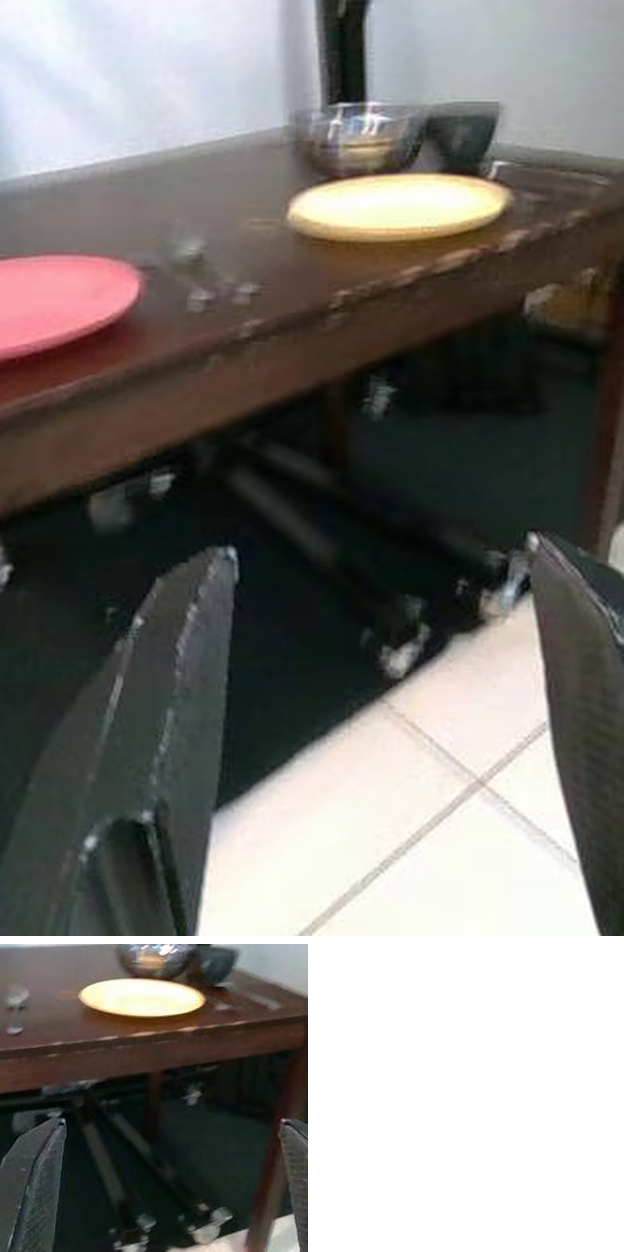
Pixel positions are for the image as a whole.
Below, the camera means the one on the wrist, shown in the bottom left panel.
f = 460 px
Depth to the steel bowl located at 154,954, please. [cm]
Maybe 84.7cm.
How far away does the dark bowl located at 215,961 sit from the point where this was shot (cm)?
Depth: 83.9cm.
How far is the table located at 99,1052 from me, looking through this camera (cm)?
Maybe 60.2cm.
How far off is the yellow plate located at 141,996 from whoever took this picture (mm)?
I'd estimate 745mm.
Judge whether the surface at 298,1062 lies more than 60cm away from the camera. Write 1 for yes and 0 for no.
1
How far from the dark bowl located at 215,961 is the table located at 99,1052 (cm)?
~35.8cm
